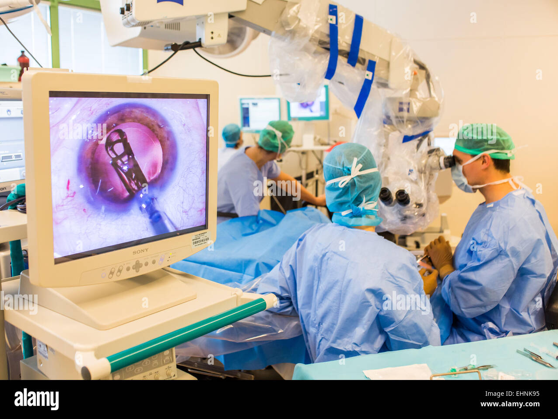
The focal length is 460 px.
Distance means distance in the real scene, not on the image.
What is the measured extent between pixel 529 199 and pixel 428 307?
670mm

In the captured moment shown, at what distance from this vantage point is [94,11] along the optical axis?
4367 millimetres

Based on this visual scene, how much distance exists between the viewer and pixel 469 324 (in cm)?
172

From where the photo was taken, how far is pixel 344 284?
1.35 metres

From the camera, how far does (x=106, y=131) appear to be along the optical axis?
898mm

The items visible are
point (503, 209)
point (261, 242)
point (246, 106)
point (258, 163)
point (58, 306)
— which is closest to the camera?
point (58, 306)

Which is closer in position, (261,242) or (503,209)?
(503,209)

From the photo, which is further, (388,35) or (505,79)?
(505,79)

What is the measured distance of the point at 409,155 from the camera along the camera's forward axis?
1962mm

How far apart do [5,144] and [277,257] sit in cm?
109

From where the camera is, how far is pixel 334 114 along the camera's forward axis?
4.40 m

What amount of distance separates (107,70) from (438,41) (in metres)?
3.23

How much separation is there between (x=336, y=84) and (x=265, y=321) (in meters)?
1.03

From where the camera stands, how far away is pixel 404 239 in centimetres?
239

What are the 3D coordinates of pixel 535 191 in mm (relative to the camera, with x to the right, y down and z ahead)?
(1999, -138, 3567)

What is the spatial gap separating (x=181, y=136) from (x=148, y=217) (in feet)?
0.66

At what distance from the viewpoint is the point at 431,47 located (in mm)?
3628

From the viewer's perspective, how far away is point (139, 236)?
1.00m

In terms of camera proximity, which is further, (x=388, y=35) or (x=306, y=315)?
(x=388, y=35)

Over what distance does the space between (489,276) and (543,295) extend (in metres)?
0.26

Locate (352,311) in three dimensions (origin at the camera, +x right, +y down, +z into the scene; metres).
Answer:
(0.21, 0.29, 1.32)

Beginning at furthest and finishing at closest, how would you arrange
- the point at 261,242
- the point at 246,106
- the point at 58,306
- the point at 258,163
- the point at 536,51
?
the point at 246,106 > the point at 536,51 > the point at 258,163 > the point at 261,242 > the point at 58,306

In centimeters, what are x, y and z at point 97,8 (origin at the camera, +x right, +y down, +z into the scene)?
(-174, -193, 438)
